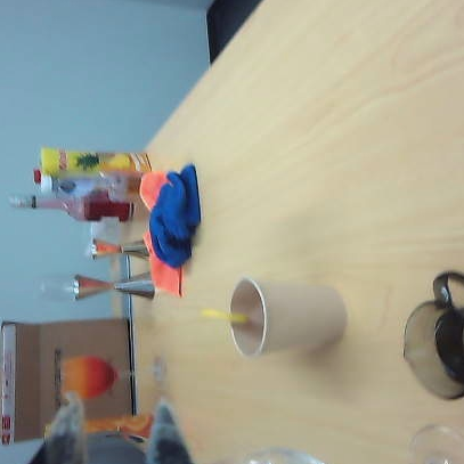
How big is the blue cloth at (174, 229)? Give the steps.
Physical size ≈ 16.3 cm
Endpoints: (174, 172), (174, 267)
Size in the image = 267 - 172 = 95 px
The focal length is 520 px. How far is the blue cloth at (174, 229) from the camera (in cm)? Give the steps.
Depth = focal length * physical size / size in the image = 520 * 16.3 / 95 = 89.2 cm
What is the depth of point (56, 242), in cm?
213.3
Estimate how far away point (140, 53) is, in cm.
254.7
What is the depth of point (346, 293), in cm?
50.3
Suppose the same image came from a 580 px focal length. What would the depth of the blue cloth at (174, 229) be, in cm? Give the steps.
Depth = focal length * physical size / size in the image = 580 * 16.3 / 95 = 99.5 cm
